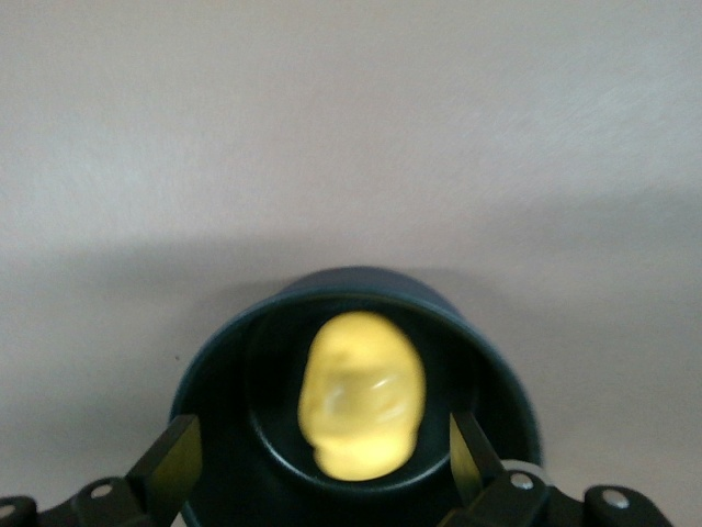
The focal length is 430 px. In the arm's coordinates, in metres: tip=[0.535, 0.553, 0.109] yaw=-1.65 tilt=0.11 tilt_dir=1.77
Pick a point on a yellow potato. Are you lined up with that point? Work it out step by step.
Yellow potato: at (362, 396)
Spot straight below the gripper: (344, 361)
Error right in the image ≈ 0.009 m
Error up in the image ≈ -0.018 m
Image right, in the arm's axes = (cos(yaw), sin(yaw)) = (cos(-1.65), sin(-1.65)) = (-0.079, -0.997)
Image up, in the arm's axes = (-sin(yaw), cos(yaw)) = (0.997, -0.079)
Move = error right × image right + error up × image up = 0.009 × (-0.079, -0.997) + (-0.018) × (0.997, -0.079) = (-0.019, -0.008) m
Goal = tip + move = (0.535, 0.553) + (-0.019, -0.008) = (0.516, 0.545) m
Length of the move = √((-0.019)² + (-0.008)²) = 0.021 m
Lined up (within 0.02 m)? 0.021 ≥ 0.02, so no
